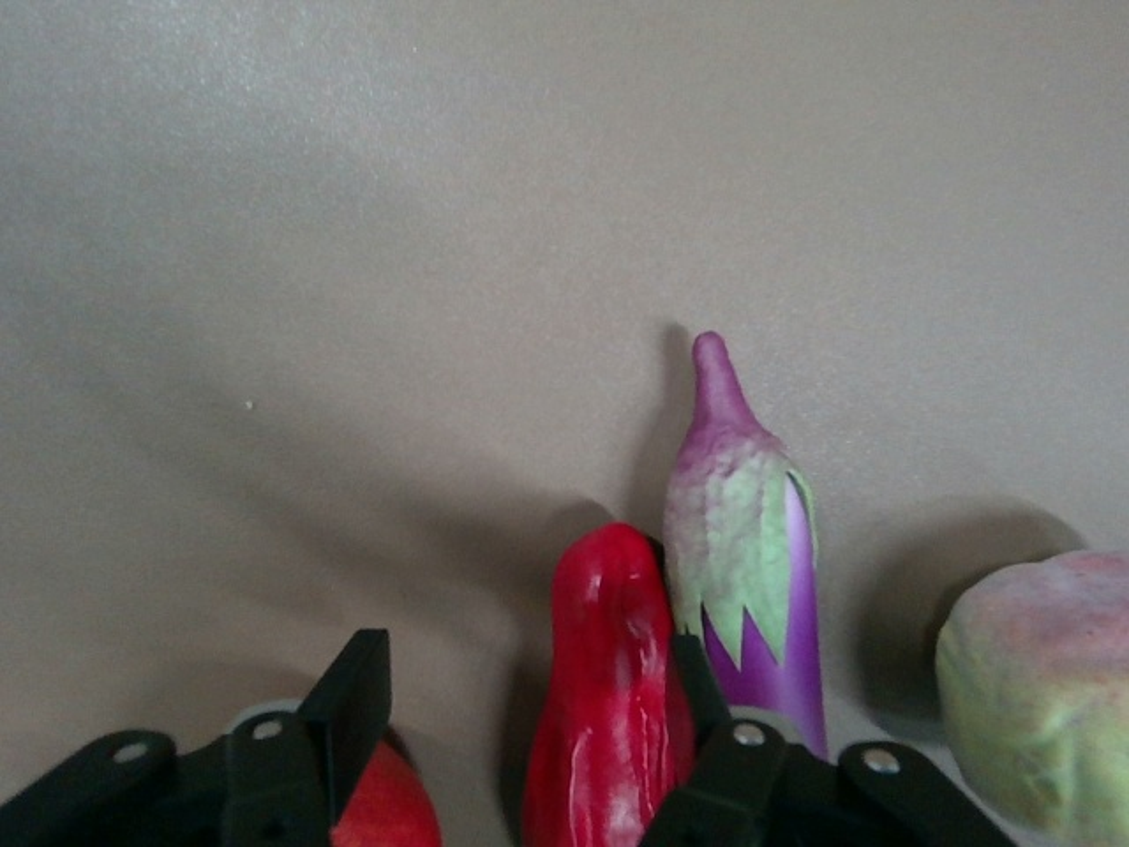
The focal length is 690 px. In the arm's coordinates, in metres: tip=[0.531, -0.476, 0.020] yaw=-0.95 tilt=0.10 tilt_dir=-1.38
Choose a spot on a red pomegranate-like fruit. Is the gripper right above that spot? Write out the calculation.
Red pomegranate-like fruit: pixel (381, 809)
Going straight down, the gripper lands at: (524, 644)
Offset right in the image ≈ -0.034 m
Offset up in the image ≈ -0.021 m
Image right, in the arm's axes = (cos(yaw), sin(yaw)) = (cos(-0.95), sin(-0.95)) = (0.582, -0.813)
Image up, in the arm's axes = (-sin(yaw), cos(yaw)) = (0.813, 0.582)
Move = offset right × image right + offset up × image up = -0.034 × (0.582, -0.813) + (-0.021) × (0.813, 0.582) = (-0.037, 0.015) m
New position = tip + move = (0.531, -0.476) + (-0.037, 0.015) = (0.494, -0.461) m
Distance to move = √((-0.037)² + 0.015²) = 0.040 m
Lined up (within 0.02 m)? 0.040 ≥ 0.02, so no
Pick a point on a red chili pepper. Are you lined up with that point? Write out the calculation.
Red chili pepper: pixel (609, 706)
Going straight down, the gripper lands at: (524, 644)
Offset right in the image ≈ 0.020 m
Offset up in the image ≈ -0.003 m
Image right, in the arm's axes = (cos(yaw), sin(yaw)) = (cos(-0.95), sin(-0.95)) = (0.582, -0.813)
Image up, in the arm's axes = (-sin(yaw), cos(yaw)) = (0.813, 0.582)
Move = offset right × image right + offset up × image up = 0.020 × (0.582, -0.813) + (-0.003) × (0.813, 0.582) = (0.009, -0.018) m
New position = tip + move = (0.531, -0.476) + (0.009, -0.018) = (0.540, -0.494) m
Distance to move = √(0.009² + (-0.018)²) = 0.02012 m
Lined up (within 0.02 m)? 0.02012 ≥ 0.02, so no
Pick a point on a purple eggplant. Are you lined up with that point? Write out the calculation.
Purple eggplant: pixel (750, 549)
Going straight down, the gripper lands at: (524, 644)
Offset right in the image ≈ 0.052 m
Offset up in the image ≈ 0.034 m
Image right, in the arm's axes = (cos(yaw), sin(yaw)) = (cos(-0.95), sin(-0.95)) = (0.582, -0.813)
Image up, in the arm's axes = (-sin(yaw), cos(yaw)) = (0.813, 0.582)
Move = offset right × image right + offset up × image up = 0.052 × (0.582, -0.813) + 0.034 × (0.813, 0.582) = (0.058, -0.022) m
New position = tip + move = (0.531, -0.476) + (0.058, -0.022) = (0.589, -0.498) m
Distance to move = √(0.058² + (-0.022)²) = 0.062 m
Lined up (within 0.02 m)? 0.062 ≥ 0.02, so no
